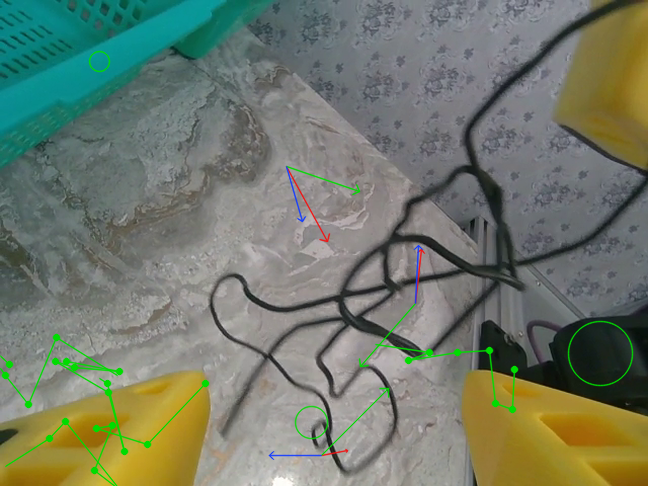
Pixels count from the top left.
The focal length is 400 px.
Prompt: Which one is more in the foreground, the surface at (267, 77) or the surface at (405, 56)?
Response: The surface at (267, 77), I think.

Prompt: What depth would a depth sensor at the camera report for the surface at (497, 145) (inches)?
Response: 21.9 inches, roughly.

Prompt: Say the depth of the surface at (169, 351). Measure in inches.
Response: Looks like 9.1 inches.

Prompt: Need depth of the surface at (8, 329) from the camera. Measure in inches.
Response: 7.5 inches, roughly.

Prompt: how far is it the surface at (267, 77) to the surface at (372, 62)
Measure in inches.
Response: About 6.6 inches, straight-line.

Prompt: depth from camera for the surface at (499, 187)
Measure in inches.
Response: Somewhere near 23.3 inches.

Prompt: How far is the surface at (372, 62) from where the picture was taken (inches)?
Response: The depth is 21.4 inches.

